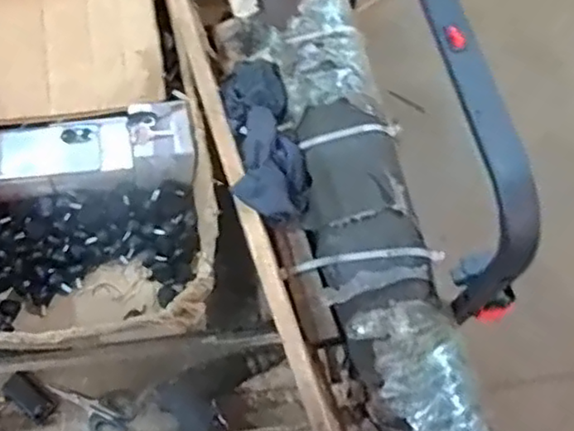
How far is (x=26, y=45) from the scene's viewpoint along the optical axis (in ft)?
2.87

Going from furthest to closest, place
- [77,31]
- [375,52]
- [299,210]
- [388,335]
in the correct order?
[375,52]
[77,31]
[299,210]
[388,335]

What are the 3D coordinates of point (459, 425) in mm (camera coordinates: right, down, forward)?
(163, 206, 692)

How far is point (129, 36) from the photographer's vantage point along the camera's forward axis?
88.9cm

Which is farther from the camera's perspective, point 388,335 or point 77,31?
point 77,31

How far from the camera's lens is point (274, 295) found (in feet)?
2.39

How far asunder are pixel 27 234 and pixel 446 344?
54.1 cm

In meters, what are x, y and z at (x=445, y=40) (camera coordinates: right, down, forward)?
(0.138, -0.158, 0.635)

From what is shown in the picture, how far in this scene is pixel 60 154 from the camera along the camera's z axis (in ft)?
2.83

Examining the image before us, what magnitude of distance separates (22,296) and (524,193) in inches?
23.75

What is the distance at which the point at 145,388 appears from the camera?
0.87 m

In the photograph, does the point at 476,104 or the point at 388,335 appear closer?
the point at 476,104

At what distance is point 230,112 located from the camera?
812 mm

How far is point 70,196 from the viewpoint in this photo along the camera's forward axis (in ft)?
2.87

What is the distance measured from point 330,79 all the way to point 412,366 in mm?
349

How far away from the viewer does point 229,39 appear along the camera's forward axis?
2.917 ft

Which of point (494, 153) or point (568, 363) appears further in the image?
point (568, 363)

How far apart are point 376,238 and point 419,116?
4.115ft

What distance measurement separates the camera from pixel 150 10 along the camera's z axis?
2.934 feet

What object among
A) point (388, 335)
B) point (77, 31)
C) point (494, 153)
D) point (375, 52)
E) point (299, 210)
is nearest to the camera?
point (494, 153)

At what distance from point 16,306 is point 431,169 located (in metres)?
1.37

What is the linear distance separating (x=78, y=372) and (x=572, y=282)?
160.9cm

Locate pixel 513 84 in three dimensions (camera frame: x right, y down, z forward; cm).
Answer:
(66.7, -39.9, 217.9)
